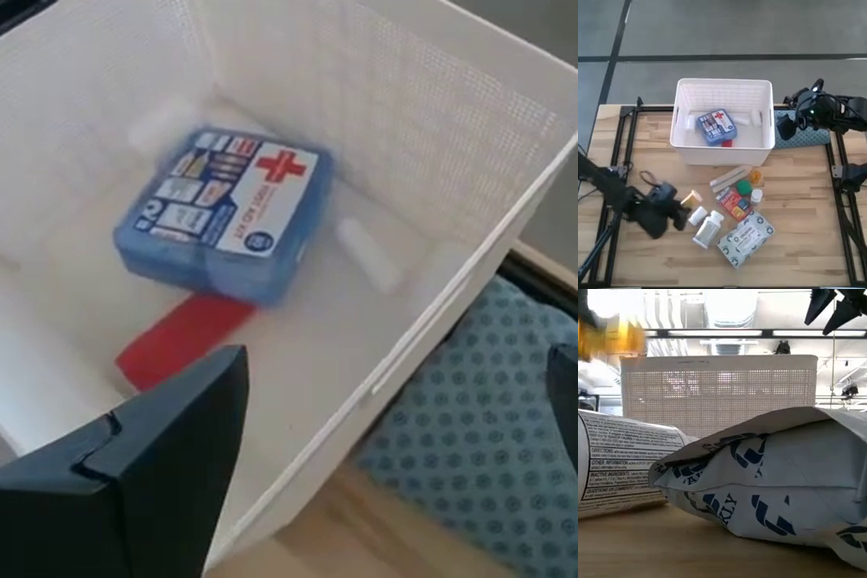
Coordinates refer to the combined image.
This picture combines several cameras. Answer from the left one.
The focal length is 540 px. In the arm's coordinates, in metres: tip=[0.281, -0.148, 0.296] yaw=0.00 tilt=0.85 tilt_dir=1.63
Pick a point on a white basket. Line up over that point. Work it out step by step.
White basket: pixel (529, 113)
Going straight down, the gripper lands at: (407, 514)
Error right in the image: about 0.078 m
Error up in the image: about 0.201 m
Image right, in the arm's axes = (cos(yaw), sin(yaw)) = (cos(0.00), sin(0.00)) = (1.000, 0.000)
Image up, in the arm's axes = (-sin(yaw), cos(yaw)) = (0.000, 1.000)
Move = error right * image right + error up * image up = 0.078 * (1.000, 0.000) + 0.201 * (0.000, 1.000) = (0.078, 0.201) m
New position = tip + move = (0.281, -0.148) + (0.078, 0.201) = (0.359, 0.053) m
Length of the move = sqrt(0.078^2 + 0.201^2) = 0.216 m
Lined up before the move (within 0.02 m)? 0.216 >= 0.02, so no
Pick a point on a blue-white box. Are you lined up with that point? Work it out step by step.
Blue-white box: pixel (225, 212)
Going straight down, the gripper lands at: (407, 514)
Error right in the image: about -0.135 m
Error up in the image: about 0.214 m
Image right, in the arm's axes = (cos(yaw), sin(yaw)) = (cos(0.00), sin(0.00)) = (1.000, 0.000)
Image up, in the arm's axes = (-sin(yaw), cos(yaw)) = (0.000, 1.000)
Move = error right * image right + error up * image up = -0.135 * (1.000, 0.000) + 0.214 * (0.000, 1.000) = (-0.135, 0.214) m
New position = tip + move = (0.281, -0.148) + (-0.135, 0.214) = (0.146, 0.066) m
Length of the move = sqrt((-0.135)^2 + 0.214^2) = 0.253 m
Lined up (within 0.02 m)? 0.253 >= 0.02, so no
